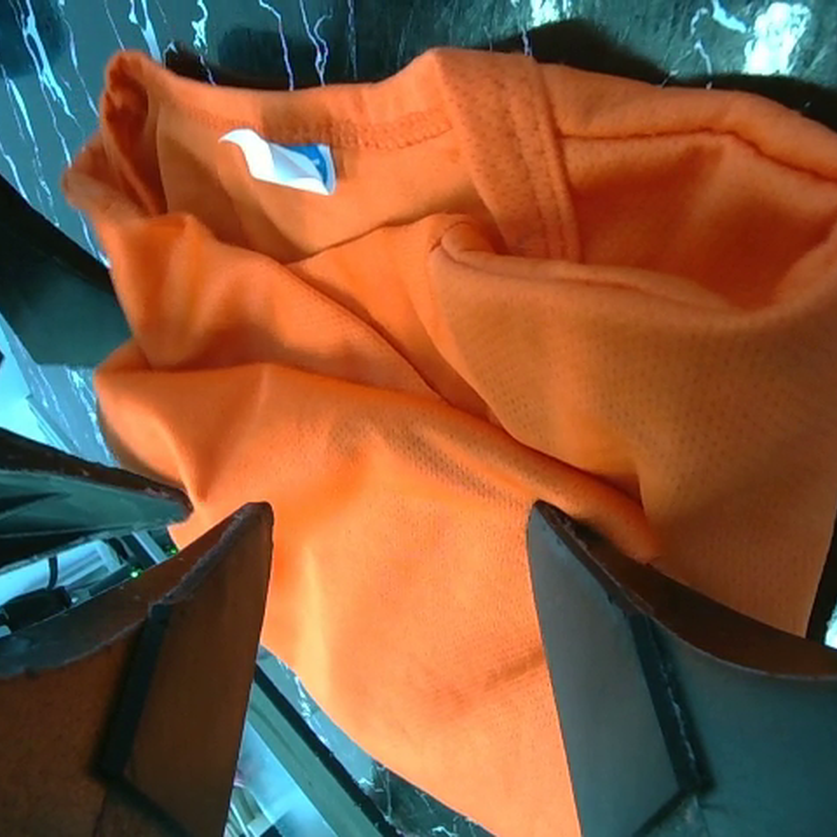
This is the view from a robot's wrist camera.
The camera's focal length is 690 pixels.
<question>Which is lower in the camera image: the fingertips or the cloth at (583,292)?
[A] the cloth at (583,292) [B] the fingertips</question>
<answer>B</answer>
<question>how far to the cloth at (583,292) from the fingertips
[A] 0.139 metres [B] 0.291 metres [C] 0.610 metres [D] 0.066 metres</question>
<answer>D</answer>
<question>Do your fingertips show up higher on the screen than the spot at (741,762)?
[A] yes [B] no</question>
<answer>A</answer>
